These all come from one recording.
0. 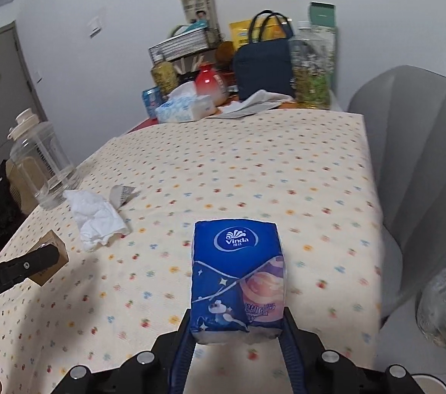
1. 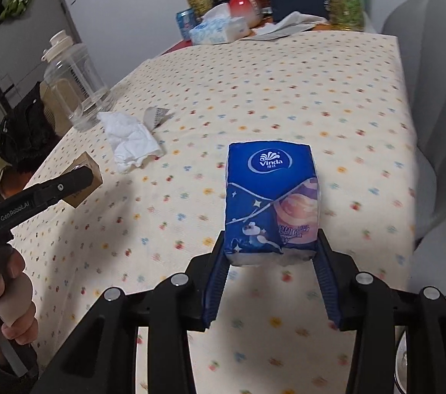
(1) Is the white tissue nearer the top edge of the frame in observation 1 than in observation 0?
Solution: Yes
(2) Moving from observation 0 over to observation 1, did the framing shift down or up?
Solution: Down
